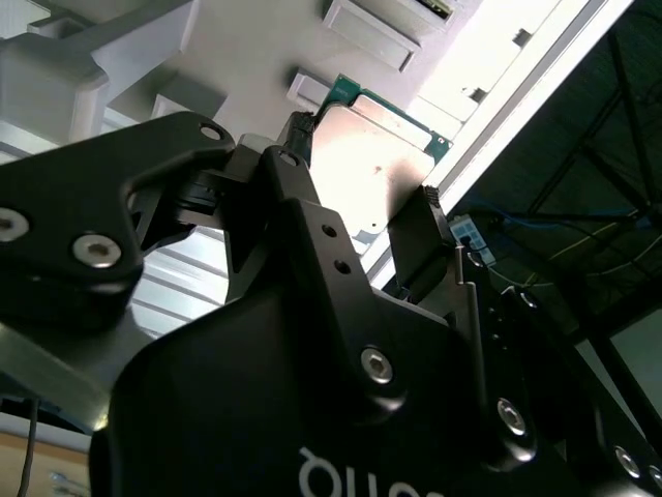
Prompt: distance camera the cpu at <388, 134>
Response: 141 mm

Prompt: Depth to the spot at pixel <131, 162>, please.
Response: 83 mm

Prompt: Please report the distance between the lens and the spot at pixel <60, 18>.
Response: 229 mm

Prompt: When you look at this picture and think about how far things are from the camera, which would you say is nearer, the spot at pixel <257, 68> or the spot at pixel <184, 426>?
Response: the spot at pixel <184, 426>

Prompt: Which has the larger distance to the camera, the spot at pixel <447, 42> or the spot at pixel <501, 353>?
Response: the spot at pixel <447, 42>

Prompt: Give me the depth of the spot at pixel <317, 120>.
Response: 139 mm

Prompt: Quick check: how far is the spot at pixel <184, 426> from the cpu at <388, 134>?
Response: 114 mm

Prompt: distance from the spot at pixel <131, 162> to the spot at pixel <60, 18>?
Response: 216 mm

